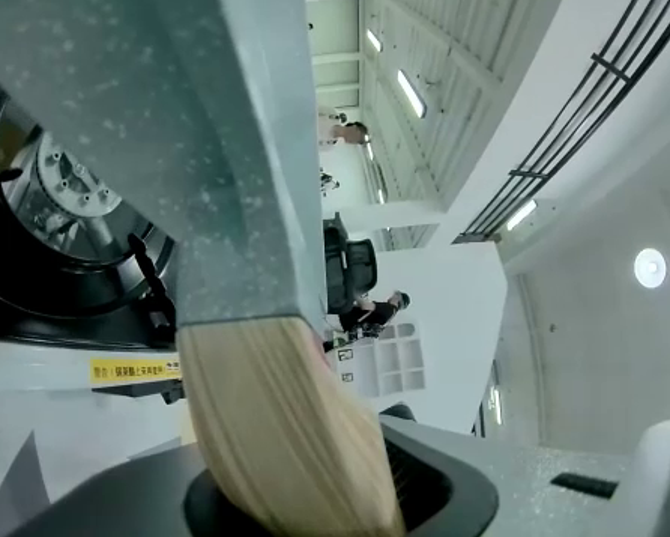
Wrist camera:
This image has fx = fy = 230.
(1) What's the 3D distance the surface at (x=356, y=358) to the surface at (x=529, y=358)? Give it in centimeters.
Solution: 450.2 centimeters
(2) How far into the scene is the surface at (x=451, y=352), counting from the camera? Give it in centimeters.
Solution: 284.1 centimeters
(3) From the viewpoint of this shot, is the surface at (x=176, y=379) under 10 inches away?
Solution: yes
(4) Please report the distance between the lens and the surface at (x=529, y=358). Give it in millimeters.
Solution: 4015 millimeters
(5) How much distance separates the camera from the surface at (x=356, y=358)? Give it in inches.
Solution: 110.9 inches
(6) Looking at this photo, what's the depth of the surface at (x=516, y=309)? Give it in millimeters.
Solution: 4664 millimeters
